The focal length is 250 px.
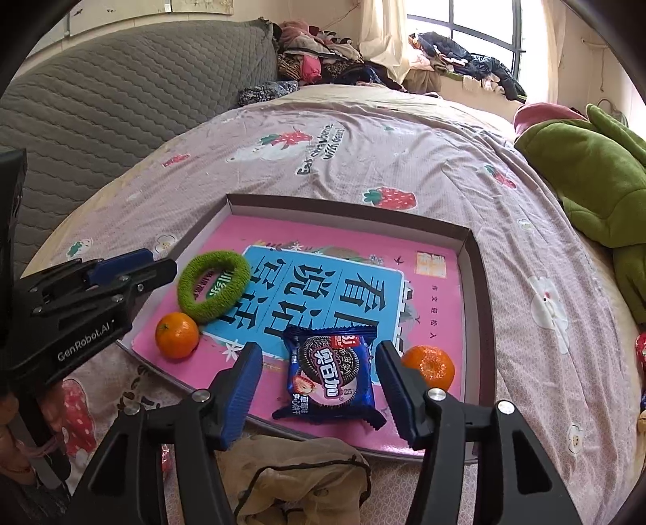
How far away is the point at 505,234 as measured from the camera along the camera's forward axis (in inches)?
10.27

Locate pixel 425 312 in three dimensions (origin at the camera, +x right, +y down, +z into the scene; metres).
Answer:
(0.090, 0.026, 0.199)

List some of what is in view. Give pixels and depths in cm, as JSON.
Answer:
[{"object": "shallow cardboard tray", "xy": [477, 258], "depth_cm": 20.5}, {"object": "beige drawstring pouch", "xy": [298, 476], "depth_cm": 9.1}, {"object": "blue cookie packet", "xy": [331, 373], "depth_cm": 14.7}, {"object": "pink booklet", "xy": [436, 291], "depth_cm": 21.2}]

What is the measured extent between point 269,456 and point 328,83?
1850 mm

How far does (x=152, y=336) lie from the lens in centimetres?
19.1

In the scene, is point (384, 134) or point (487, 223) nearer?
point (487, 223)

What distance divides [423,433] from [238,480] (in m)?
0.086

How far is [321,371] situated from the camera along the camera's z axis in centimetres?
14.8

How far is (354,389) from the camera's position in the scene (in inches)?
5.40

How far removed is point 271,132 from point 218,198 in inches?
11.45

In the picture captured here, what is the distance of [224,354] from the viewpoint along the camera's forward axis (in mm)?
183

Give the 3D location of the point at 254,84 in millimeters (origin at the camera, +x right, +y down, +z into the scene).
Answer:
(-364, -1083, 999)

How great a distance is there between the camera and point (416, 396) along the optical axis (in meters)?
0.075

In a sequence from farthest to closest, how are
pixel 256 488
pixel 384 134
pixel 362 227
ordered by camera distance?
pixel 384 134 → pixel 362 227 → pixel 256 488

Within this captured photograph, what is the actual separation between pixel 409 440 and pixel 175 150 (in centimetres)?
71.7

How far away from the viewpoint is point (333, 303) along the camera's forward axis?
210 mm

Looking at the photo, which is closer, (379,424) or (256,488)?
(256,488)

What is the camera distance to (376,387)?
160 mm
